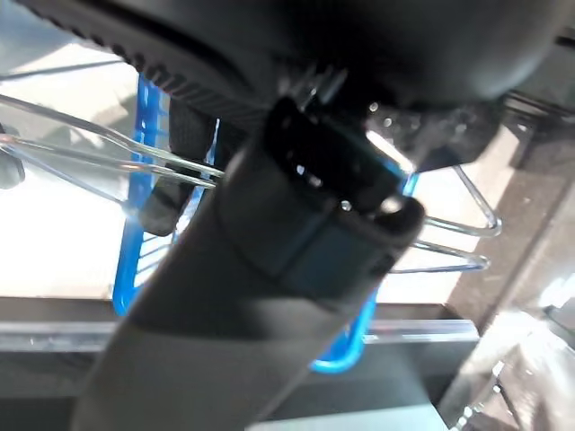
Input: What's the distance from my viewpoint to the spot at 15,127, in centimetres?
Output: 41.5 centimetres.
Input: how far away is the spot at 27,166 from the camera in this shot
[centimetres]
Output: 44.1 centimetres.
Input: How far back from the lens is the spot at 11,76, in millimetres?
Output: 388 millimetres.
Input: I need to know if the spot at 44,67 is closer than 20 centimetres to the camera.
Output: No.
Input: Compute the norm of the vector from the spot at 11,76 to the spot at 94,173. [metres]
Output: 0.169 metres.
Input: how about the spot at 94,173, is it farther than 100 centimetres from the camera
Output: No.
